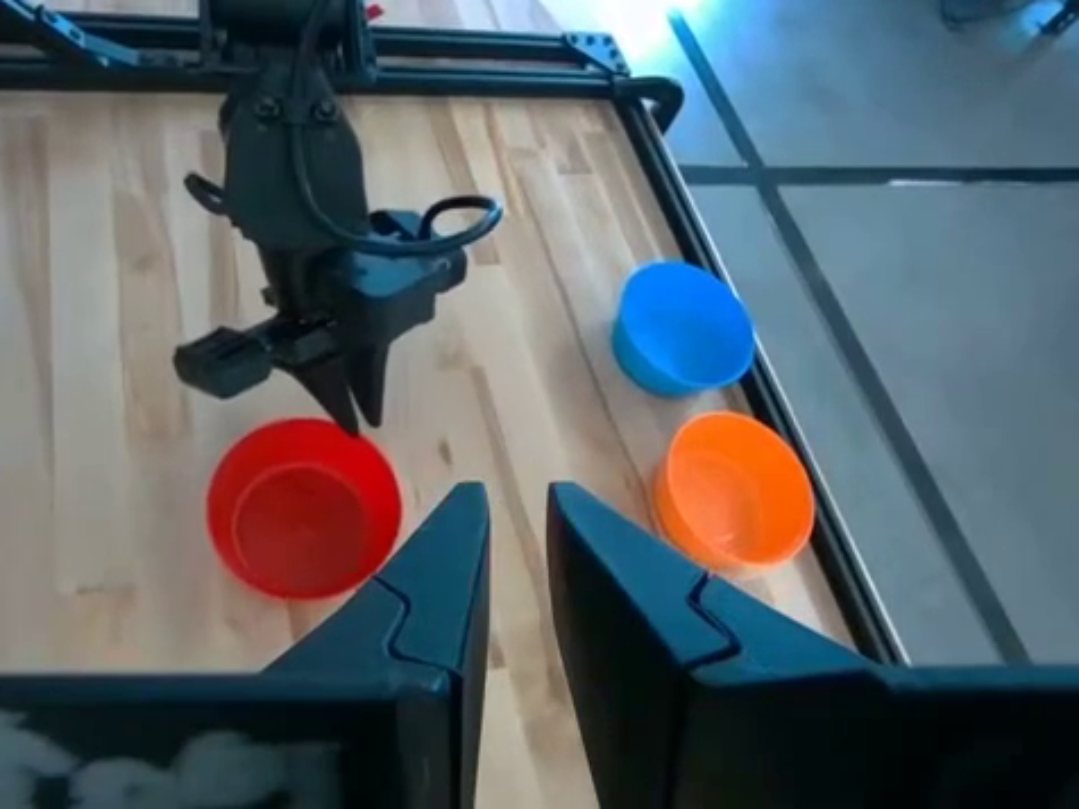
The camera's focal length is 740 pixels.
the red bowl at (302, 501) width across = 11.9cm.
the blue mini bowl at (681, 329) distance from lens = 64.2cm.
